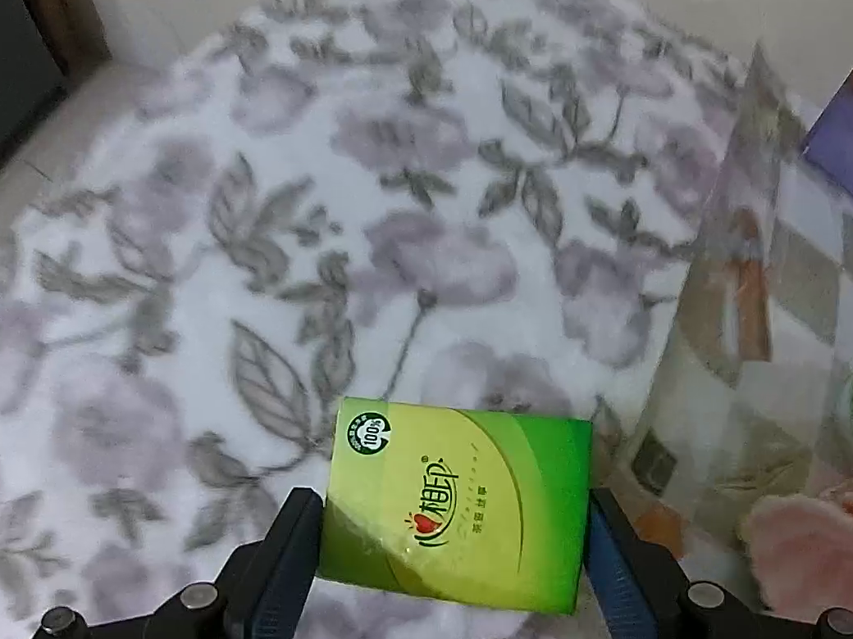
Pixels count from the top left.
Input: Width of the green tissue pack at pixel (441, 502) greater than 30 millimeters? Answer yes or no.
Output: Yes
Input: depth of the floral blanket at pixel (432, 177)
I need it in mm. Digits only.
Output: 230
